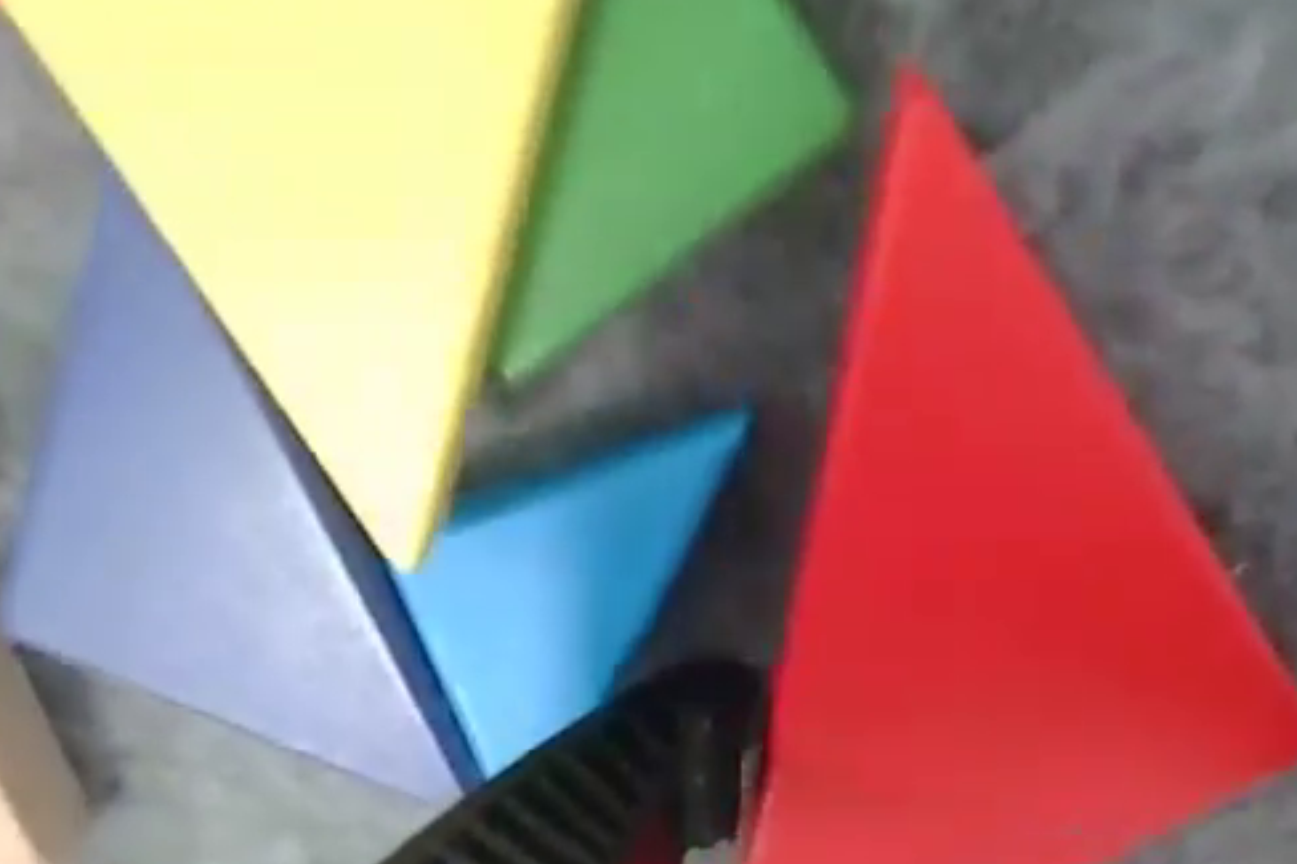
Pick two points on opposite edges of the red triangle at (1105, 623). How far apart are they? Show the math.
Physical size ≈ 4.4 cm
Opposite edges: (801, 562), (1283, 659)
Size in the image = √((1283 - 801)² + (659 - 562)²) = 492 px
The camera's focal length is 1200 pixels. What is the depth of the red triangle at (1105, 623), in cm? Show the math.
Distance from the camera = focal length · physical size / size in the image = 1200 · 4.4 / 492 = 10.7 cm
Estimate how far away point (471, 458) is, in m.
0.111
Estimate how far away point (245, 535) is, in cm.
10.4
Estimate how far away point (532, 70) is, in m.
0.084
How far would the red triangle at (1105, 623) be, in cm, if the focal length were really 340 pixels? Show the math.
Distance from the camera = focal length · physical size / size in the image = 340 · 4.4 / 492 = 3.0 cm
